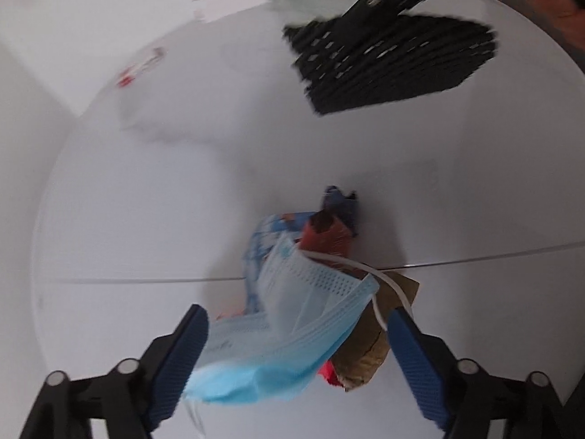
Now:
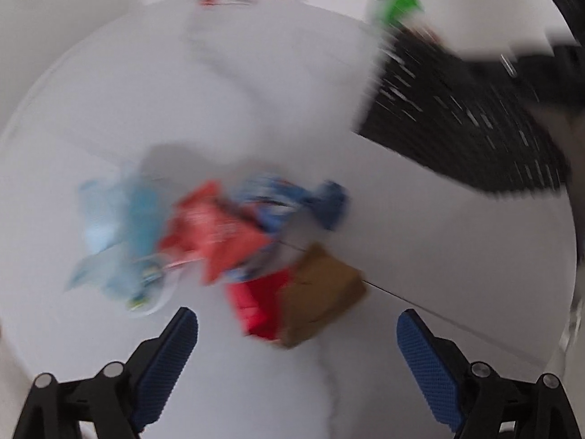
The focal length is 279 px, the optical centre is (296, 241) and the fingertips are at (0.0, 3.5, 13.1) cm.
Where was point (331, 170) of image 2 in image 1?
[324, 165]
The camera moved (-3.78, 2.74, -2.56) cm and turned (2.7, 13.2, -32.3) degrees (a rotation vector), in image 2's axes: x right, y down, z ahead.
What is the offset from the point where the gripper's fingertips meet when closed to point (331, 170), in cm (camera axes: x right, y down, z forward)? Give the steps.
Same point in image 1: (324, 165)
Lens distortion: small
Corrected for the turn = (324, 165) rotated by (-2.7, -13.2, 32.3) degrees = (295, 188)
Shift in x = 295 - 331 = -36 px
Pixels from centre = 295 - 296 = -1 px
Depth = (focal length × move right - pixels from centre × move ahead) / shift = (279 × (-3.78) - (-1) × (-2.56)) / (-36) = (-1054.62 - 2.56) / (-36) = -1057.18 / (-36) = 29.4 cm
Right of the camera ≈ 3.8 cm
Down from the camera ≈ -7.8 cm
From the fingertips = (right, down, depth) - fingertips = (3.8, -7.8, 29.4) - (0.0, 3.5, 13.1) = (3.8, -11.3, 16.3) cm
If I closed now, would that point be between the fingertips? no
